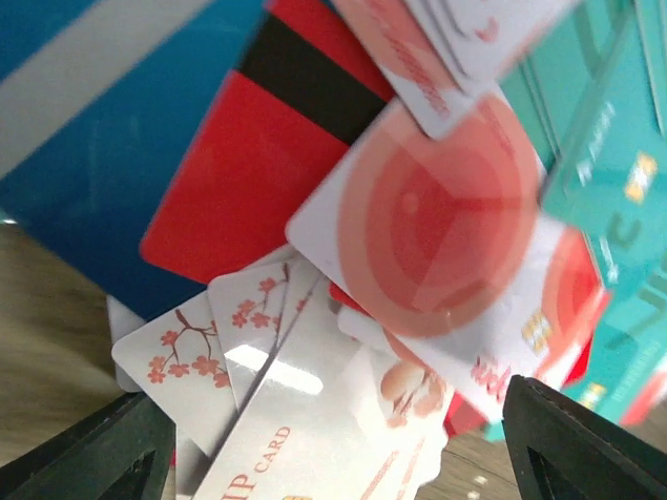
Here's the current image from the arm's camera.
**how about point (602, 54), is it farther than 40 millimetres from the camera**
Yes.

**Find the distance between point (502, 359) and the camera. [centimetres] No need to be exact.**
11 centimetres.

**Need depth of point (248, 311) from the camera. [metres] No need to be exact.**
0.08 metres.

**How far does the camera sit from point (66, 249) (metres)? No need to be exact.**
0.07 metres.

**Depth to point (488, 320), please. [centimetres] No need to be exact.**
10 centimetres.

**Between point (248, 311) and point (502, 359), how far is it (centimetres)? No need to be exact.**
7 centimetres.

